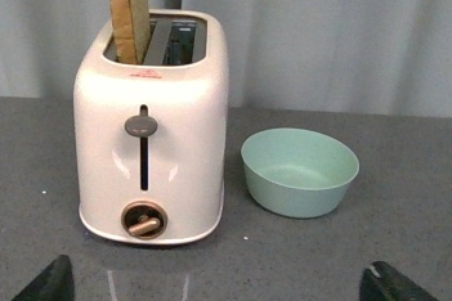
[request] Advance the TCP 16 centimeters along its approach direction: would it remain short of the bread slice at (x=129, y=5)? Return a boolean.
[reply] True
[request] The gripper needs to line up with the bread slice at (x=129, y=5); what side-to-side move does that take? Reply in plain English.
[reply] Taken left-right from the claw, the bread slice at (x=129, y=5) is located 40 millimeters left.
